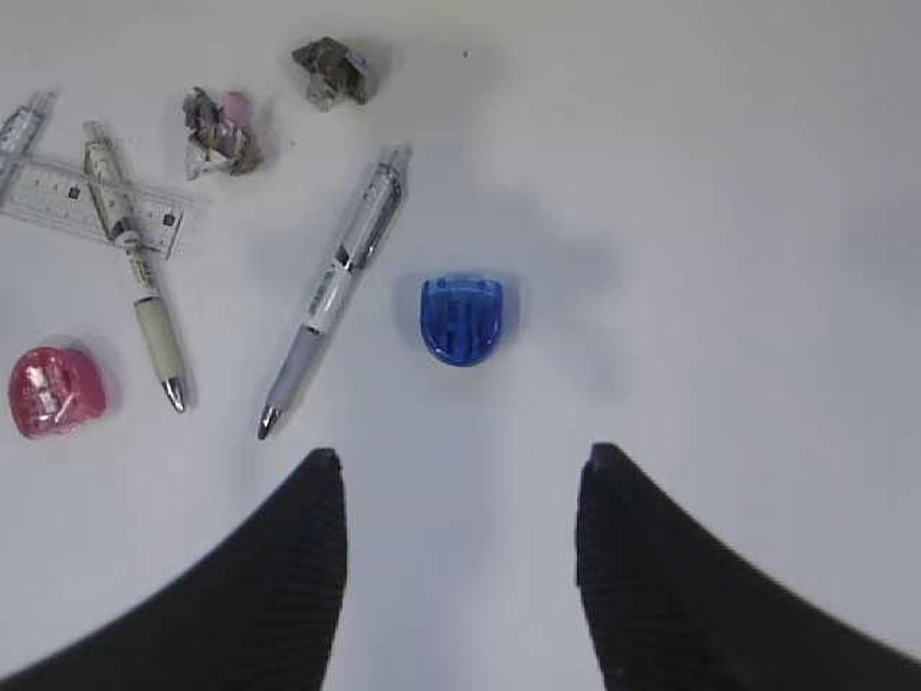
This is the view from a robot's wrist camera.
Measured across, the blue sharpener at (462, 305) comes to 3.6 centimetres.
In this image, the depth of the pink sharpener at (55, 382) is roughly 32.6 centimetres.
